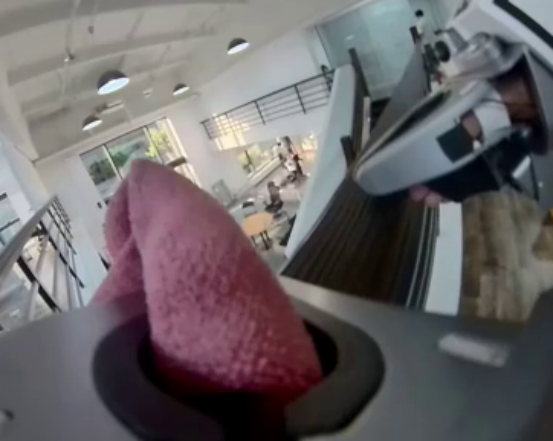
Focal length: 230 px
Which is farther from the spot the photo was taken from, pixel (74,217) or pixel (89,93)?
Pixel (74,217).
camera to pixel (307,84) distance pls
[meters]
5.19 m.
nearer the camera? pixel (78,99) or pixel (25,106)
Pixel (25,106).
